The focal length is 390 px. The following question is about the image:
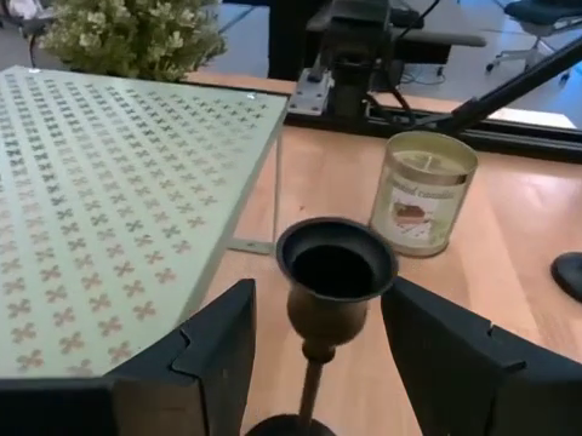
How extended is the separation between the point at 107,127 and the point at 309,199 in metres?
0.236

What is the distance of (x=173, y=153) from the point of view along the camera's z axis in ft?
0.688

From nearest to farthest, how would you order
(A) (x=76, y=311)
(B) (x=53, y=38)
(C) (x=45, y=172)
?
1. (A) (x=76, y=311)
2. (C) (x=45, y=172)
3. (B) (x=53, y=38)

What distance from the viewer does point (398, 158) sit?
1.157 ft

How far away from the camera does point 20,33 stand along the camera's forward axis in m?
3.488

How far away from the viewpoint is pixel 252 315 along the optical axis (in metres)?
0.093

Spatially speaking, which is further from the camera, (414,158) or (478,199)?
(478,199)

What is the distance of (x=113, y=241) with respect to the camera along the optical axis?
0.153m

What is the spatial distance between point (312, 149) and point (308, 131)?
5.2 cm

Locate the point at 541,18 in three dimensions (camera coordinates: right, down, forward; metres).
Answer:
(2.083, -1.662, 3.310)

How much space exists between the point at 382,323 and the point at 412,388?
220mm

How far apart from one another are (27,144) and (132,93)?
8.5 cm

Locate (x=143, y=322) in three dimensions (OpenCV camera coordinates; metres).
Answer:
(-0.047, 0.034, 0.124)

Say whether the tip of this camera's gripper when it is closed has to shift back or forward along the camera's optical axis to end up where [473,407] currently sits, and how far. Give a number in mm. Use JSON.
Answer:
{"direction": "back", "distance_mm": 44}

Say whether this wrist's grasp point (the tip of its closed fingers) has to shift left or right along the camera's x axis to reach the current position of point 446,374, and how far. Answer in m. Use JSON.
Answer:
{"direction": "right", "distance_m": 0.022}

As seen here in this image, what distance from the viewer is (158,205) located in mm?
173

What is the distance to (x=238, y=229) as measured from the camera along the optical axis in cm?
37.5

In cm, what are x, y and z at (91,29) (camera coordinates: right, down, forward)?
(-19.3, -18.3, 37.3)

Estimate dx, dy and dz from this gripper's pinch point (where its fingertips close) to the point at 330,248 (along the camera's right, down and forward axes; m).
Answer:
(0.004, -0.011, 0.003)

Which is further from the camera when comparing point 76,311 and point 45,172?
point 45,172

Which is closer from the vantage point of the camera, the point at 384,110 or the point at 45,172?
the point at 45,172

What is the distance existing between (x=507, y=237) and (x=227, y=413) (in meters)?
0.394

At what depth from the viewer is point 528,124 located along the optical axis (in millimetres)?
578

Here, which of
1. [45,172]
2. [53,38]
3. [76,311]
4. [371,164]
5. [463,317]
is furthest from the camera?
[371,164]

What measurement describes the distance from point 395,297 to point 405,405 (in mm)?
190

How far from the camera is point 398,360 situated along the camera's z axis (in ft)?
0.313

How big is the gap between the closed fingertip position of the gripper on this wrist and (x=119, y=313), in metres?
0.066
